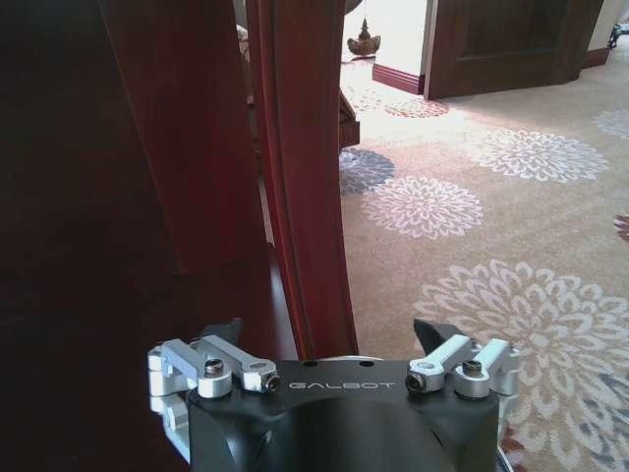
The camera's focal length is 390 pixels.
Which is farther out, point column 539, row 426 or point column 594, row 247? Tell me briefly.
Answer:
Point column 594, row 247 lies farther out.
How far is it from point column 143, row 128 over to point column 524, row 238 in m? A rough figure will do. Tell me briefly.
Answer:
approx 0.86 m
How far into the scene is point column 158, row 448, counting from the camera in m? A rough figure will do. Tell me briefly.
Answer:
Somewhere near 0.50 m.
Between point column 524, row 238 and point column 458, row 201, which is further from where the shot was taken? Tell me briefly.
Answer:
Point column 458, row 201 sits farther back.
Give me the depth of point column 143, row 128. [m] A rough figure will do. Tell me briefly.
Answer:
Roughly 0.61 m from the viewpoint.
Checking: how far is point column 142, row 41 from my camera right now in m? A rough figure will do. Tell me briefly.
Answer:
Roughly 0.55 m from the viewpoint.
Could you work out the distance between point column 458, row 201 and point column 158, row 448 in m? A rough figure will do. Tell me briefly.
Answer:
Approximately 0.92 m.
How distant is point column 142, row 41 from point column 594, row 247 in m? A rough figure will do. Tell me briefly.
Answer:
Close to 1.00 m.
